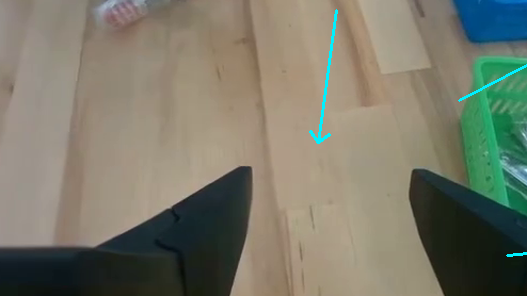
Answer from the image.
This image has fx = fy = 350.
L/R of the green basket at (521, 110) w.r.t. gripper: right
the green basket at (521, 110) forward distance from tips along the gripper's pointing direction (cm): 13.1
